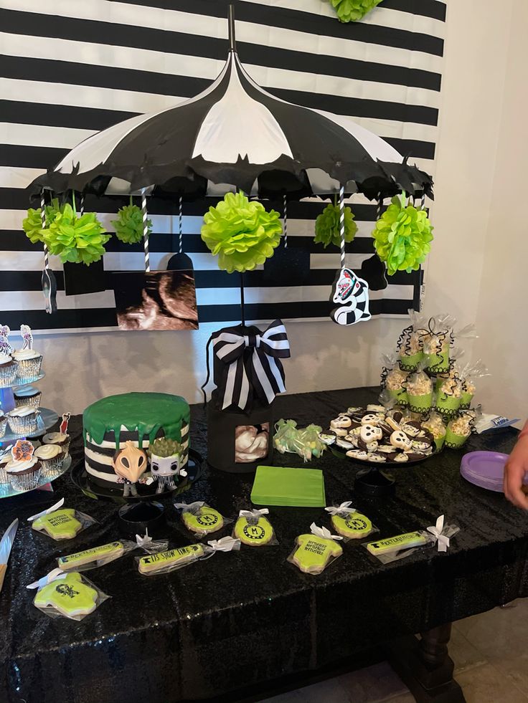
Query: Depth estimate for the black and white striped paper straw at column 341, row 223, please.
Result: 5.4 feet
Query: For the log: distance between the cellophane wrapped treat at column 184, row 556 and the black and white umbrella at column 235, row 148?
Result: 2.8 feet
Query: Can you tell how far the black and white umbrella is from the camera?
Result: 4.9 feet
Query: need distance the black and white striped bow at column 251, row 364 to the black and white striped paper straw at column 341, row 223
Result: 1.3 feet
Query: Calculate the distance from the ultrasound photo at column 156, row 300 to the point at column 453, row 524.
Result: 2.8 feet
